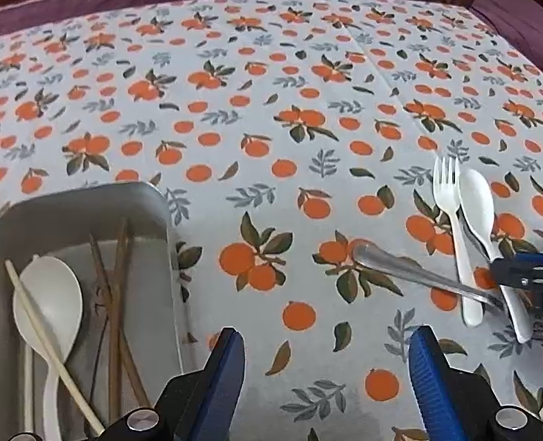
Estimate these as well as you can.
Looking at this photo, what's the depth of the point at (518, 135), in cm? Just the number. 41.2
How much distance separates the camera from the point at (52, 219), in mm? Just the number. 268
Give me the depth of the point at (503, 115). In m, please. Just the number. 0.435
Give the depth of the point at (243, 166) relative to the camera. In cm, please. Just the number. 35.6
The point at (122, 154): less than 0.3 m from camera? no
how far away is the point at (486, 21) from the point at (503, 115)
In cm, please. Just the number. 61.2
